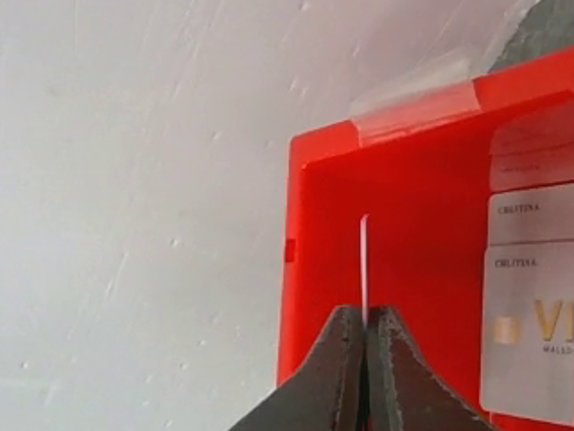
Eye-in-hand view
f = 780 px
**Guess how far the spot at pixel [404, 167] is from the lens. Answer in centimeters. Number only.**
21.5

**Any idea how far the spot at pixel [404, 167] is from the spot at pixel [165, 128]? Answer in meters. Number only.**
0.093

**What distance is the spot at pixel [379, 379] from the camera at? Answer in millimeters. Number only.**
104

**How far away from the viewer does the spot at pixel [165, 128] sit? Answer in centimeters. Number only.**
27.0

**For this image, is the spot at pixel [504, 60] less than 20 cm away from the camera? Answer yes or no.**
No

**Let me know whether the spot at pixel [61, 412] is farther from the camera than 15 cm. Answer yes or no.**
Yes

